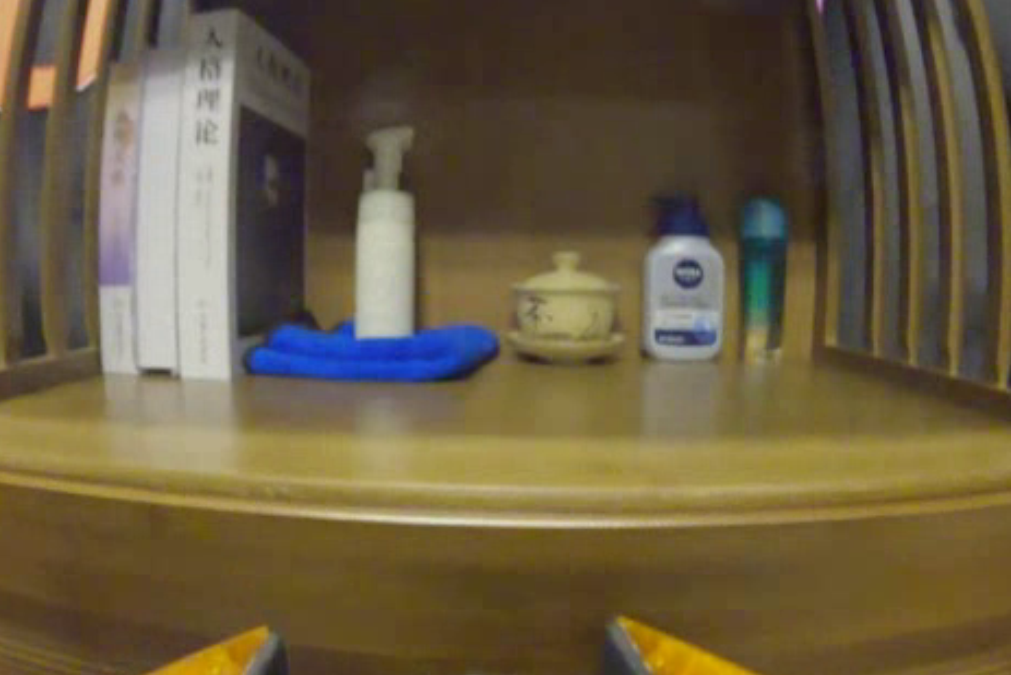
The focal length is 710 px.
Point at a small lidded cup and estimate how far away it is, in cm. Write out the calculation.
Location: (566, 309)
Opposite edges: (509, 308), (619, 308)
Size in the image = 619 - 509 = 110 px
Physical size: about 7.6 cm
Depth = focal length * physical size / size in the image = 710 * 7.6 / 110 = 49.1 cm
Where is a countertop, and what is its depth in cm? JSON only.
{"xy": [496, 435], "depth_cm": 29.2}
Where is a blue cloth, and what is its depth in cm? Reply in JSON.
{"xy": [370, 352], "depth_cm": 43.7}
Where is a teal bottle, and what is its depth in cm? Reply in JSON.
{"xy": [763, 271], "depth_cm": 50.9}
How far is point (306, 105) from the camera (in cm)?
54.0
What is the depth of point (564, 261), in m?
0.51
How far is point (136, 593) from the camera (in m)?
0.23
